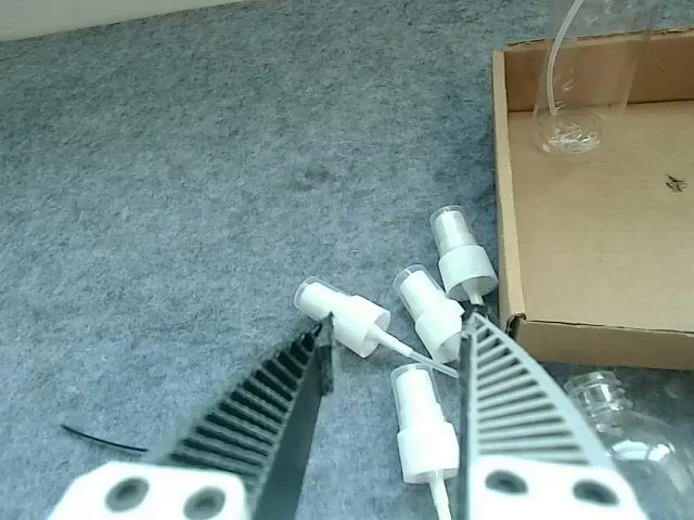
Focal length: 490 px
is the point at (x=200, y=267) nearer to camera compared to the box at (x=509, y=217)
True or false? False.
From the camera's point of view, which is nearer: the carpet at (x=164, y=195) or the point at (x=602, y=68)? The point at (x=602, y=68).
Could you tell me how far apart the point at (x=200, y=267) and the point at (x=180, y=395) really are? No need to be exact. 3 inches.
Given 7.1 inches, is the point at (x=196, y=177) nearer the camera than that? True or false? False.
Need depth of the point at (x=521, y=166) from the camera. No need to be exact. 10 inches.
camera to the point at (x=180, y=395) distance pls
No need to be exact. 9 inches.
Find which of the point at (x=595, y=392) and the point at (x=337, y=373) lies farther from the camera. The point at (x=337, y=373).
Next, the distance between the box at (x=509, y=217) and the carpet at (x=164, y=195). No need to be exact. 8 inches.
